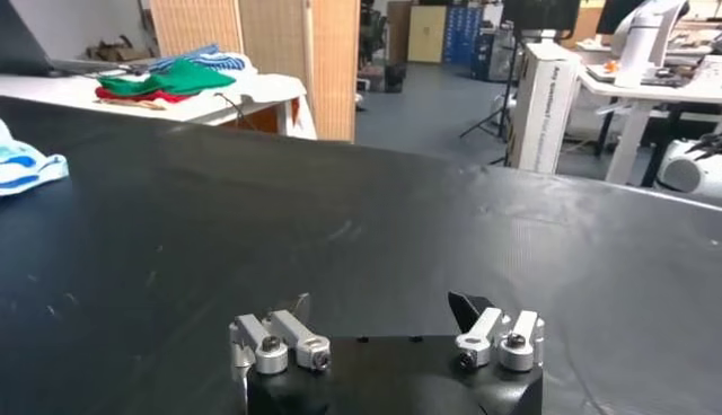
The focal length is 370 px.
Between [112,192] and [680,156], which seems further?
[680,156]

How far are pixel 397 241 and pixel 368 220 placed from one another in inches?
2.04

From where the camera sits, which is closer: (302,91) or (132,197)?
(132,197)

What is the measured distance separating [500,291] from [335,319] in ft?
0.470

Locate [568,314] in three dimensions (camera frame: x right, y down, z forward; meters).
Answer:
(0.164, 0.081, 0.295)

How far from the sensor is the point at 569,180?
51.5 cm

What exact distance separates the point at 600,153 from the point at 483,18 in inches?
143.22

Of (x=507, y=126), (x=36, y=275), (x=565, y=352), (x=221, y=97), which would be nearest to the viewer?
(x=565, y=352)

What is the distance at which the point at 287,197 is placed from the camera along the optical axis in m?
0.470

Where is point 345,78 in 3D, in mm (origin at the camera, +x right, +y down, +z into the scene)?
(-125, -944, 2597)

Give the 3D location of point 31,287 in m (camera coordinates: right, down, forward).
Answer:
(-0.294, 0.065, 0.326)

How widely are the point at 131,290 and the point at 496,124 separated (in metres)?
3.653

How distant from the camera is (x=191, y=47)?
2.272 metres

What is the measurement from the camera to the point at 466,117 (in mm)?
3796

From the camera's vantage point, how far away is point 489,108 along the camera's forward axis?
161.90 inches

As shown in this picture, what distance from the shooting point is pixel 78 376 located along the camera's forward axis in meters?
0.247

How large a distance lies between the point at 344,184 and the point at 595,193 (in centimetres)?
33.1

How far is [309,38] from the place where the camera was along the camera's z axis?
214.1 centimetres

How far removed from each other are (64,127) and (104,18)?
4.114 meters

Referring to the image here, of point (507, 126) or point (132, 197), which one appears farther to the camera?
point (507, 126)

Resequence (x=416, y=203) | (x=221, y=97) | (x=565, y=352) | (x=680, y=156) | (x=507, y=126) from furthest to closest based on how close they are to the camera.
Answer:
1. (x=507, y=126)
2. (x=680, y=156)
3. (x=221, y=97)
4. (x=416, y=203)
5. (x=565, y=352)

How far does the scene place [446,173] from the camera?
53.7cm

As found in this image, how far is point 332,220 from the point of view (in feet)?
1.388
